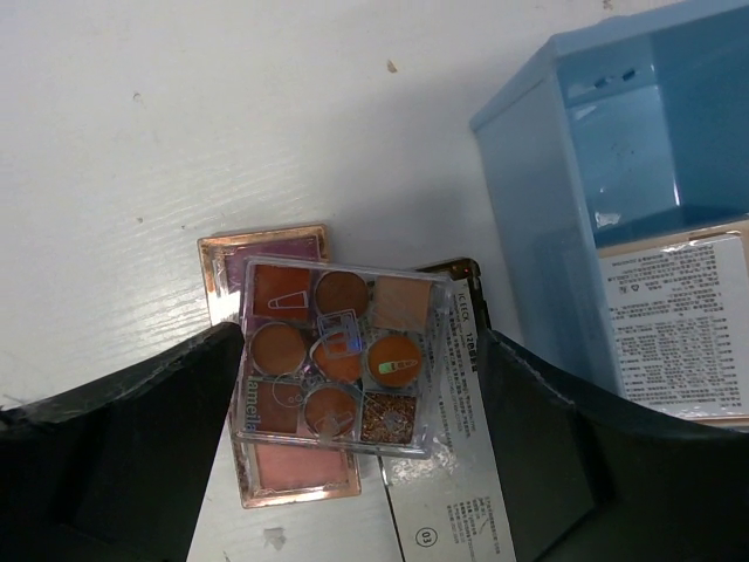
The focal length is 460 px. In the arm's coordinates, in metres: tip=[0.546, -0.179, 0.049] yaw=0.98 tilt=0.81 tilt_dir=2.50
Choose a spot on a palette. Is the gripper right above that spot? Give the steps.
Palette: pixel (342, 375)
Spot straight below the gripper: (355, 332)
Error right in the image ≈ -0.004 m
Error up in the image ≈ -0.015 m
Image right, in the arm's axes = (cos(yaw), sin(yaw)) = (cos(0.98), sin(0.98)) = (0.557, 0.830)
Image up, in the arm's axes = (-sin(yaw), cos(yaw)) = (-0.830, 0.557)
Move = error right * image right + error up * image up = -0.004 * (0.557, 0.830) + (-0.015) * (-0.830, 0.557) = (0.010, -0.012) m
Goal = tip + move = (0.546, -0.179) + (0.010, -0.012) = (0.556, -0.191) m
Length of the move = sqrt(0.010^2 + (-0.012)^2) = 0.016 m
Lined up (within 0.02 m)? 0.016 < 0.02, so yes
